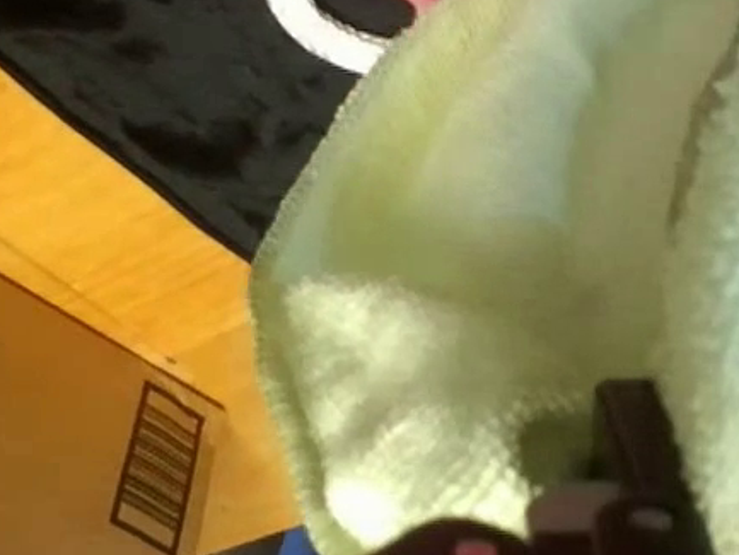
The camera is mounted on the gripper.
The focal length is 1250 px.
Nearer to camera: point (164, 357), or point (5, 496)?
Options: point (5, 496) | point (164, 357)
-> point (5, 496)
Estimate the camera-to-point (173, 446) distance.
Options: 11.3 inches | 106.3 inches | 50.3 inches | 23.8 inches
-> 23.8 inches
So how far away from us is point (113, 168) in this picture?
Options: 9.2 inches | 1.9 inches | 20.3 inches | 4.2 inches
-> 20.3 inches
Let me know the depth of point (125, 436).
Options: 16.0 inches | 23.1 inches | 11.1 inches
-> 23.1 inches
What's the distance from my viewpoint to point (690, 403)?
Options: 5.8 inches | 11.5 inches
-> 5.8 inches
